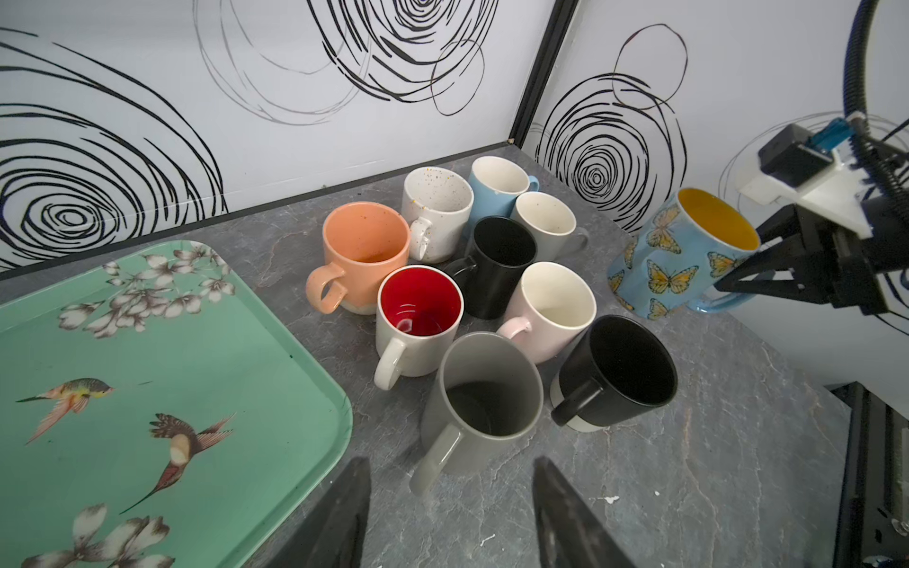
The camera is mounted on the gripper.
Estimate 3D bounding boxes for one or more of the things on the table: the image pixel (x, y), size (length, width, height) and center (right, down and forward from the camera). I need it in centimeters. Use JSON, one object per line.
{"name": "black mug", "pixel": [619, 371], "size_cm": [11.5, 8.7, 10.1], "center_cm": [14.2, 9.6, 33.0]}

